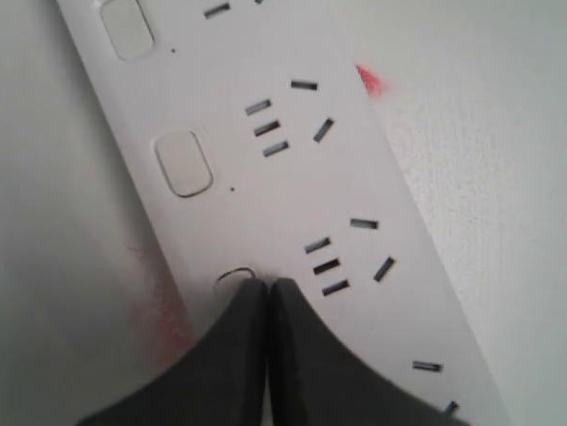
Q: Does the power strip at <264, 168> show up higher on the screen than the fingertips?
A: Yes.
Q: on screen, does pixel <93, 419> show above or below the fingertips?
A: Below.
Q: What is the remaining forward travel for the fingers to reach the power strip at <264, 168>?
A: Roughly 1.0in.
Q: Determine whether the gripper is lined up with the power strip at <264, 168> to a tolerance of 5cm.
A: Yes.
